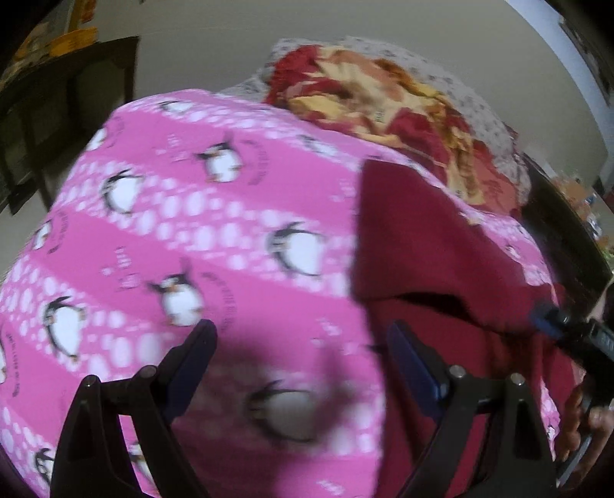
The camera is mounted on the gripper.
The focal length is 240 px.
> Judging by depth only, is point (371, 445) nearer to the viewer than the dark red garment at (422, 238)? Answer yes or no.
Yes
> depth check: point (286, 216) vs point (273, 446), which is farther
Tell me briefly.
Depth comparison of point (286, 216) and point (273, 446): the farther is point (286, 216).
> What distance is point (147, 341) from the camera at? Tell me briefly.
The range from the camera to point (147, 341) is 5.3 in.
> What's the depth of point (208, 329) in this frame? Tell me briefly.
The estimated depth of point (208, 329) from the camera is 4.0 in.
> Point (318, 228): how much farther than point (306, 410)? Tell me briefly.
The additional distance from the camera to point (318, 228), beyond point (306, 410), is 2.8 in.
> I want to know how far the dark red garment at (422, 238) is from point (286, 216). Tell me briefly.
As the crow flies, the dark red garment at (422, 238) to point (286, 216) is 5.0 in.
